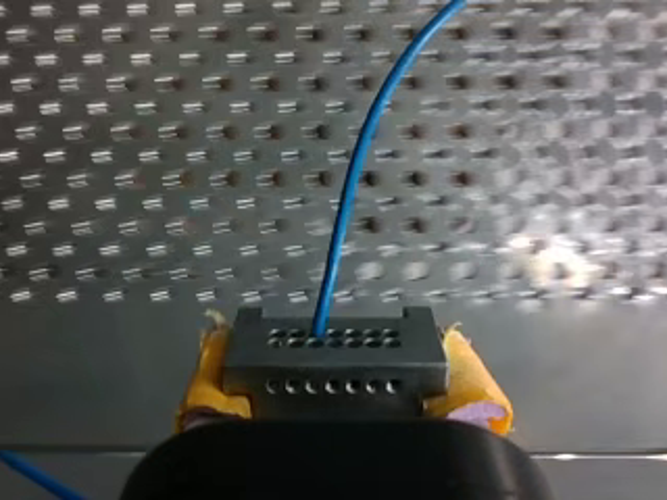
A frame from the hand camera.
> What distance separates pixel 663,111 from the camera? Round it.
Roughly 27cm
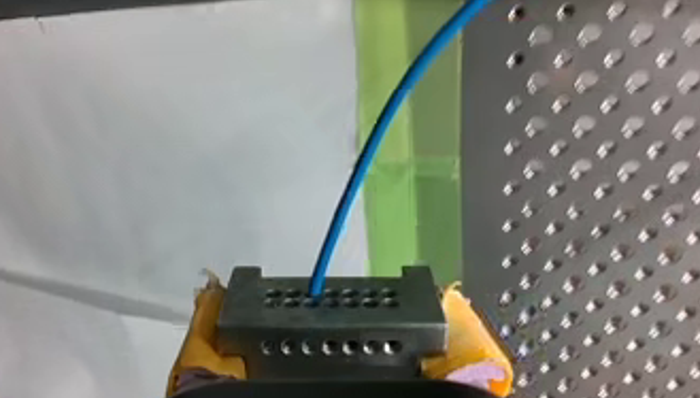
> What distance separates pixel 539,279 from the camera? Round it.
Roughly 33cm
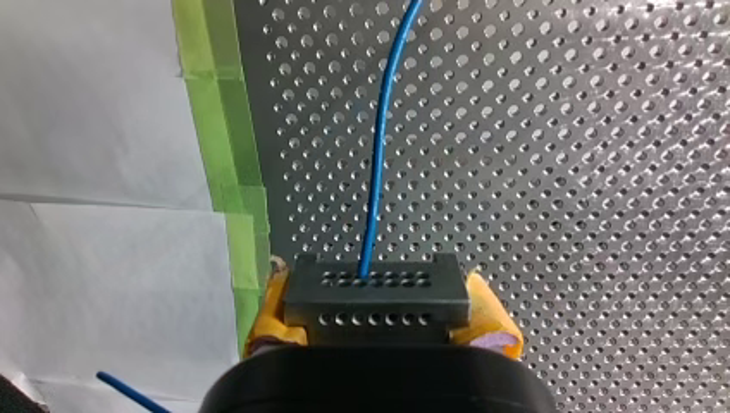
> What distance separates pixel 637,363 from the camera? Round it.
Roughly 50cm
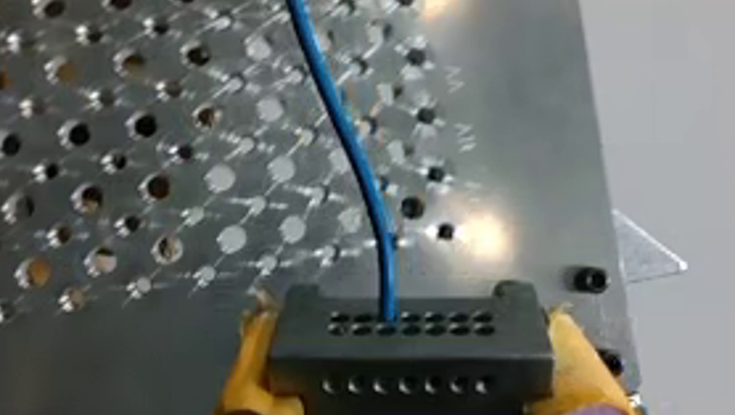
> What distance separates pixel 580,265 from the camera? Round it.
Roughly 28cm
